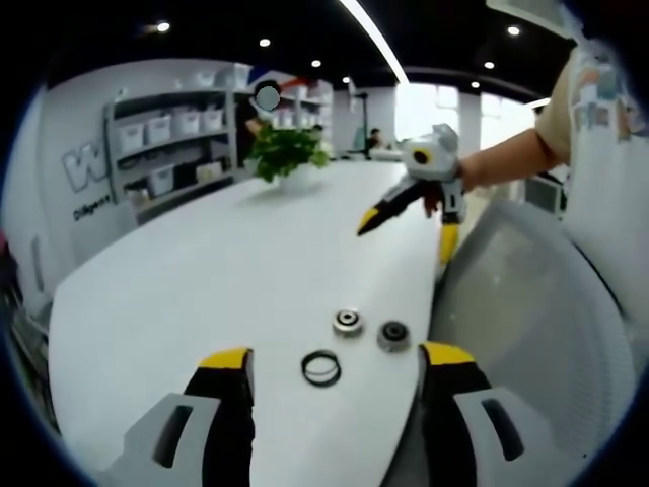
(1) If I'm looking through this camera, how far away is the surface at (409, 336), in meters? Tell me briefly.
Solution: Relative to the camera, the surface at (409, 336) sits at a depth of 0.243m.
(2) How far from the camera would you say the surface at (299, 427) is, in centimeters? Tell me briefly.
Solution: From the lens, the surface at (299, 427) is about 16.4cm away.
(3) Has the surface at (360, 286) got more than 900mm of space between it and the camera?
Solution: No
